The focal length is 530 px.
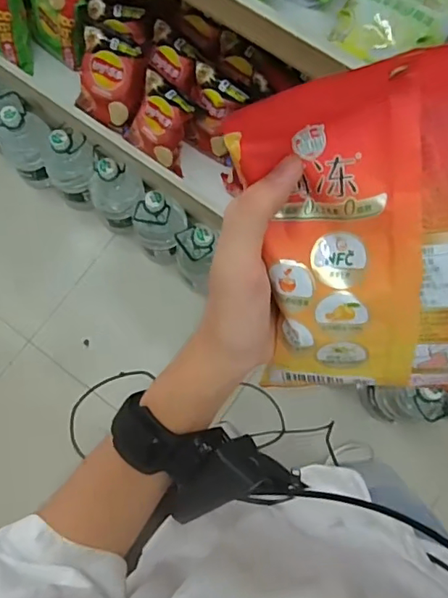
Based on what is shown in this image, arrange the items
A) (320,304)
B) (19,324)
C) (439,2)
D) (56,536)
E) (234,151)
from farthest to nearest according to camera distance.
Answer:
(19,324) > (439,2) > (56,536) > (320,304) > (234,151)

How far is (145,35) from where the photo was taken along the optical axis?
3.562ft

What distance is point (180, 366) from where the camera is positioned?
318 millimetres

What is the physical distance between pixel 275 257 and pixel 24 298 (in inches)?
61.83

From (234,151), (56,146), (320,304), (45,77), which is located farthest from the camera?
(56,146)

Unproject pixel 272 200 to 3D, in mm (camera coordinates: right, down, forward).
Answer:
(24, -50, 268)

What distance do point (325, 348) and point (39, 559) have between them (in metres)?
0.222

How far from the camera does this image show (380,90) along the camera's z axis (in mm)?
257

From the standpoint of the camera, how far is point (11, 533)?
0.346m

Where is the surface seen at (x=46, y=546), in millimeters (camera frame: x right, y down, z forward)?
(-113, 158, 338)

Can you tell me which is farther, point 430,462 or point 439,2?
point 430,462

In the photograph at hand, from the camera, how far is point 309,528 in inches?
18.66

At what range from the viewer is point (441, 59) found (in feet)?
0.810

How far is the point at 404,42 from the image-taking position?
775 mm

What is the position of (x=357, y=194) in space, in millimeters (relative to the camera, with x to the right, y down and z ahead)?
(66, -52, 269)

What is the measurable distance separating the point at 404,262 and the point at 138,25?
1013mm

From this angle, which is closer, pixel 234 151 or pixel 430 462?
pixel 234 151

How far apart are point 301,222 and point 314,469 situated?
430 mm

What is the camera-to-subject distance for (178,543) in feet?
1.551

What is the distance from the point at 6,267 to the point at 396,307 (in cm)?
160.0

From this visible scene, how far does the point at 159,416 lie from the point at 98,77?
981mm

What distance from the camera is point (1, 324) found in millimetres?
1616
